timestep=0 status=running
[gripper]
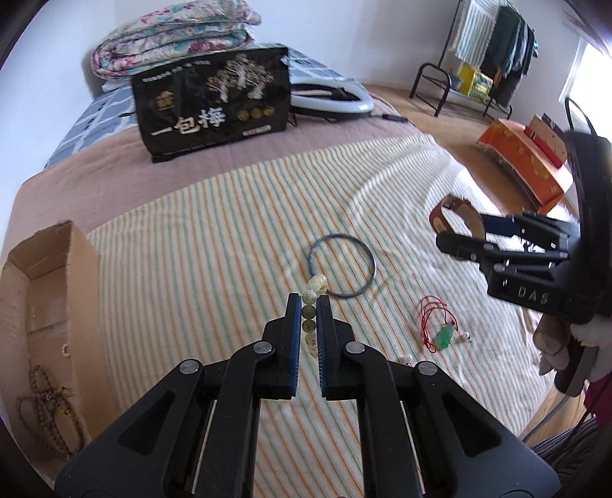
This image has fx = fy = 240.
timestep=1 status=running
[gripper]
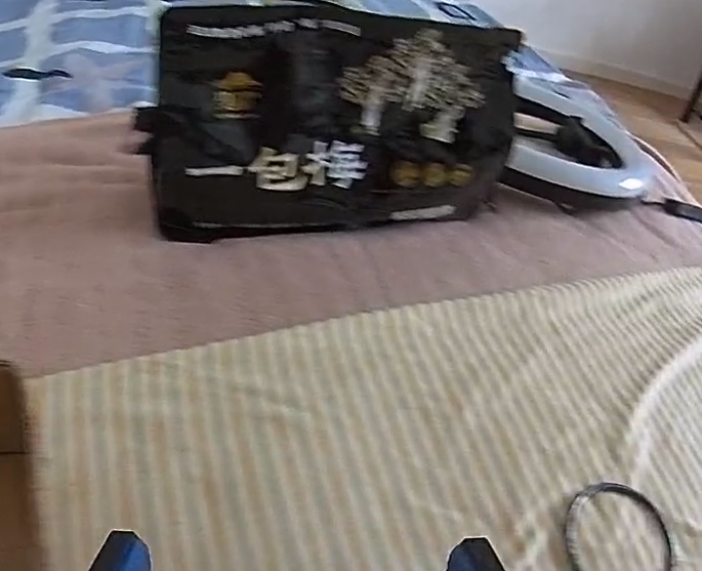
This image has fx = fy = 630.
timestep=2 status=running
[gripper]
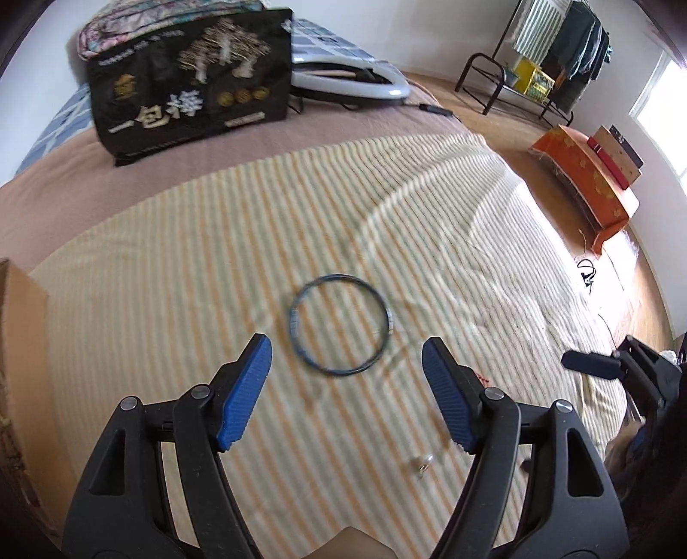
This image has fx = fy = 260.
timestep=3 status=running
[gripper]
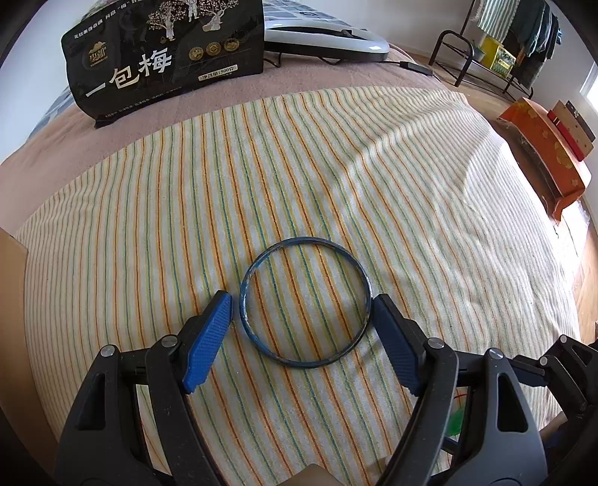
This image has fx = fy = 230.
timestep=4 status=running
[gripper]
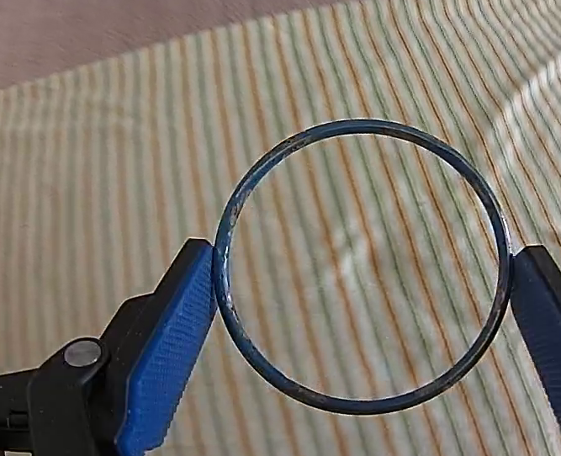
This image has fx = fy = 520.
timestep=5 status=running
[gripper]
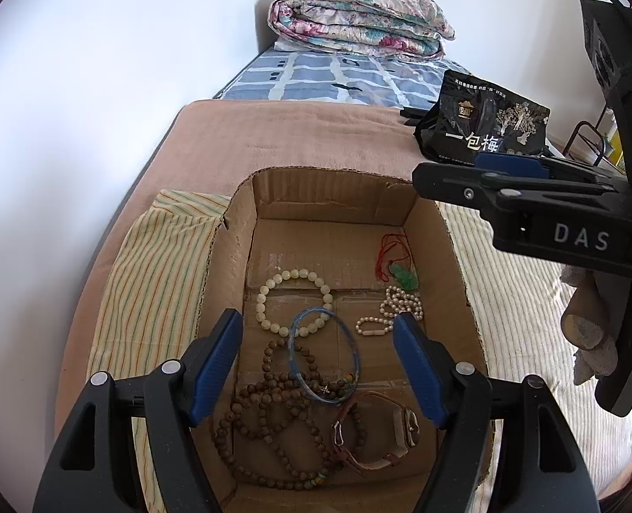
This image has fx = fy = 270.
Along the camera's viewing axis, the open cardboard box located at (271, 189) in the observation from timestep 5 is 23.8 centimetres out.
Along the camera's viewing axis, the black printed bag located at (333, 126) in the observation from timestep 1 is 38.1 centimetres out.
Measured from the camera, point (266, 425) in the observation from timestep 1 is 29.3 centimetres away.
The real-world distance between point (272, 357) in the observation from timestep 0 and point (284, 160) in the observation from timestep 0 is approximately 28.3 centimetres.
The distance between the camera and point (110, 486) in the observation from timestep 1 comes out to 25.2 centimetres.
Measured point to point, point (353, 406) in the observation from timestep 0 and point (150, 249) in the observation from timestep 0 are 25.0 centimetres apart.
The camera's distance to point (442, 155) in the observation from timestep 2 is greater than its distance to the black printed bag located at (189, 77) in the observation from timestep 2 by 11.9 centimetres.
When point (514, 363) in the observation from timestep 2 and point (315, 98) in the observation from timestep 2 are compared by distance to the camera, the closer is point (514, 363) in the observation from timestep 2.
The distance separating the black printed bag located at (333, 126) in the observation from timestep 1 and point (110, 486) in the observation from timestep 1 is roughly 24.4 centimetres.
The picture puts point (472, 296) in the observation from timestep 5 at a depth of 23.3 centimetres.
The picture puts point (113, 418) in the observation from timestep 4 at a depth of 7.5 centimetres.
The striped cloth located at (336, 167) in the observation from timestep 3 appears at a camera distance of 15.4 centimetres.
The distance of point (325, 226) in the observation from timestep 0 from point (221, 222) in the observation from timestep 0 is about 11.4 centimetres.
